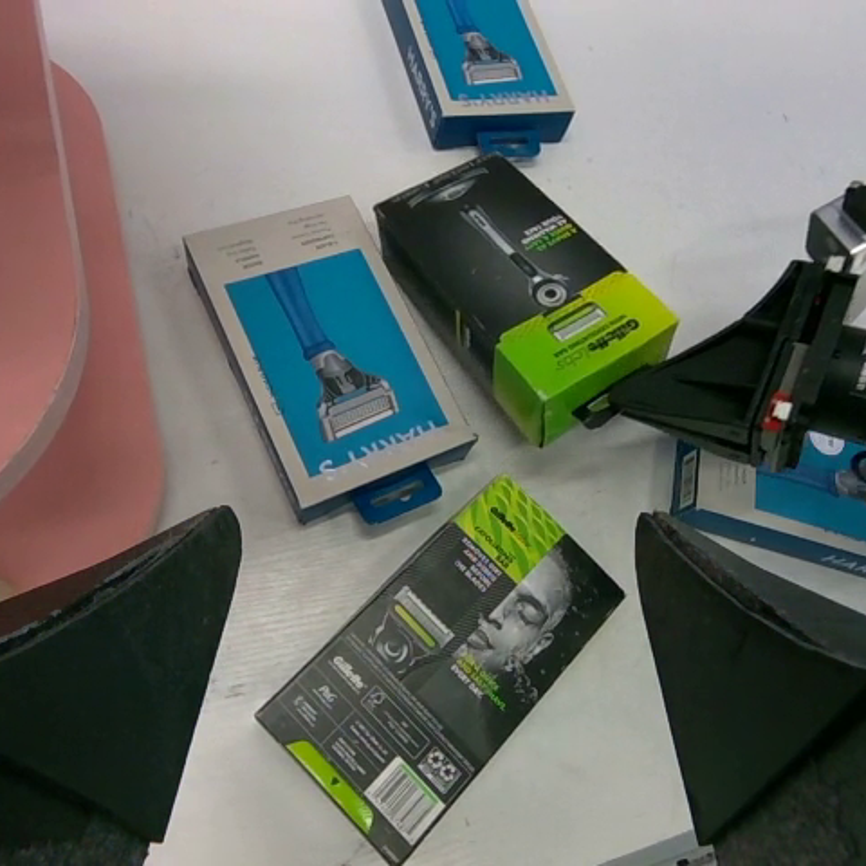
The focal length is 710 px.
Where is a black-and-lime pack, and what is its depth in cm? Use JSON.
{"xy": [522, 289], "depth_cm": 42.1}
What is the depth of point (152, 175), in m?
0.482
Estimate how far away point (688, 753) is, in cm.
11.7
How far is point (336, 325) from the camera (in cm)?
43.7
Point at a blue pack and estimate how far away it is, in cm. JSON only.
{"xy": [477, 58], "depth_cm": 54.9}
